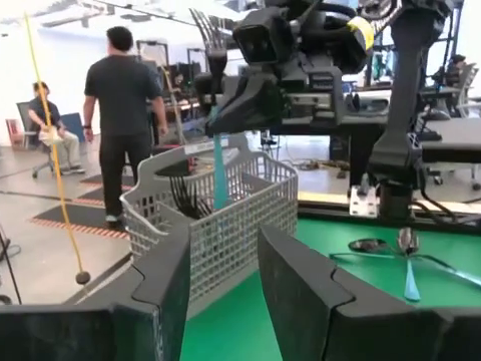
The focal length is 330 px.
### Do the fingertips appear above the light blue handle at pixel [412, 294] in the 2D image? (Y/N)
Y

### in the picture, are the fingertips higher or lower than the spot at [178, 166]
lower

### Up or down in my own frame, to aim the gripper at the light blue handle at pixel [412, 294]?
down

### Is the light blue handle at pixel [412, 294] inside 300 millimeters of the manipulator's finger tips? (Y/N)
N

